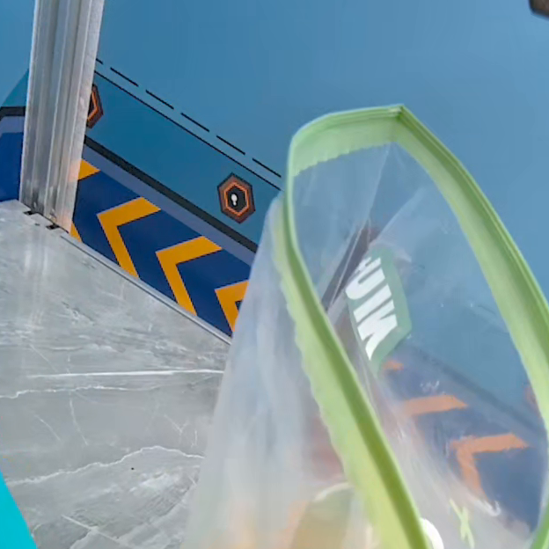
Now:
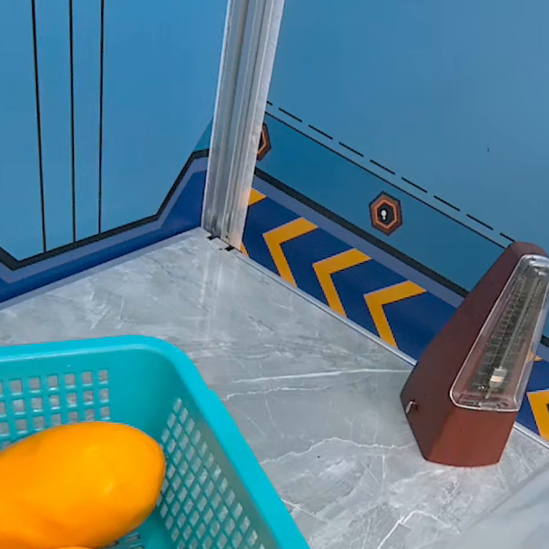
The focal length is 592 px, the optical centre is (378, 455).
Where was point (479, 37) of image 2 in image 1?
[332, 6]
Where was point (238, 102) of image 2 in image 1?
[61, 55]
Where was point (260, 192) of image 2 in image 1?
[92, 165]
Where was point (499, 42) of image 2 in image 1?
[353, 14]
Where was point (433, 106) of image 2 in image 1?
[284, 80]
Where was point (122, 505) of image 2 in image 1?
out of view
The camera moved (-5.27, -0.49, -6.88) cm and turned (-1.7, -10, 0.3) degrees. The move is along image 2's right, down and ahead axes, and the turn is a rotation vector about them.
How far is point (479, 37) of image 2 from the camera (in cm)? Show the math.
Match in image 1: (332, 6)
Lens distortion: small, but non-square pixels can throw off triangulation
Estimated depth ≈ 59.9 cm
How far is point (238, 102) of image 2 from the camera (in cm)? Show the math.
Match in image 1: (61, 55)
Lens distortion: small, but non-square pixels can throw off triangulation
Estimated depth ≈ 71.6 cm
